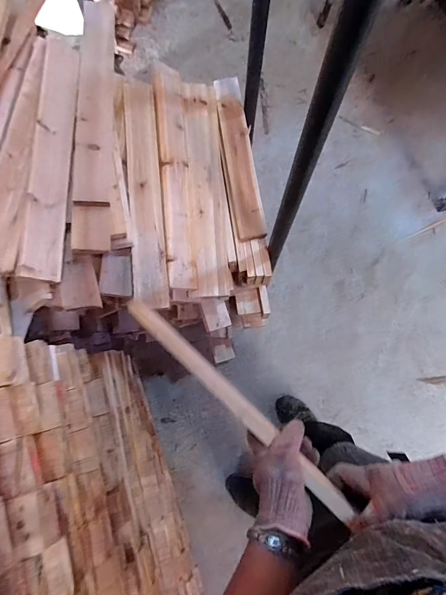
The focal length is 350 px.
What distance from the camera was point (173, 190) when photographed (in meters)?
0.716

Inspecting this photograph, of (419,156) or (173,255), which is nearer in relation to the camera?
(173,255)

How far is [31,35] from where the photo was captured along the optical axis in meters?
0.650

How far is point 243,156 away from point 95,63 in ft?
1.169

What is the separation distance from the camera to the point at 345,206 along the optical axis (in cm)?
150.3

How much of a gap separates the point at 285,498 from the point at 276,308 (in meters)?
0.979

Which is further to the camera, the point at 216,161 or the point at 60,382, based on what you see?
the point at 216,161

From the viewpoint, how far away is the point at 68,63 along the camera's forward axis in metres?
0.671

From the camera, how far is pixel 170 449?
1.225 meters

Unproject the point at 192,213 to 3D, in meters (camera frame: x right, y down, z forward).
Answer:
(-0.065, -0.176, 0.727)

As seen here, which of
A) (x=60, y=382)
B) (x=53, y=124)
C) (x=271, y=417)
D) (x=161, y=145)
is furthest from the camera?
(x=271, y=417)

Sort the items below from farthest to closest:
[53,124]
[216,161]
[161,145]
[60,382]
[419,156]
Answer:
[419,156], [216,161], [161,145], [53,124], [60,382]

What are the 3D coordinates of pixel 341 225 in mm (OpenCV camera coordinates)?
(508, -309, 1474)

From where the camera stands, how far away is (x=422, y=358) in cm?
131.2

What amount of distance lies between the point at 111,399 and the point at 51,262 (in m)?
0.332

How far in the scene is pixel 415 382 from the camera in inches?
50.96

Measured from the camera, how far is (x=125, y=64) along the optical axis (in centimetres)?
164.7

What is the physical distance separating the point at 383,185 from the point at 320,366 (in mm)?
867

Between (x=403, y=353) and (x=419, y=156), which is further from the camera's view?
(x=419, y=156)

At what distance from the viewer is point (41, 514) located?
0.388 meters

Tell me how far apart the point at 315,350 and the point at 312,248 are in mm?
407

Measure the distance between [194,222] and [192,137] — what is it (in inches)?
8.04

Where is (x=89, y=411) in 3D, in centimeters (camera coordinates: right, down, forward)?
(-21.7, 18.4, 55.8)
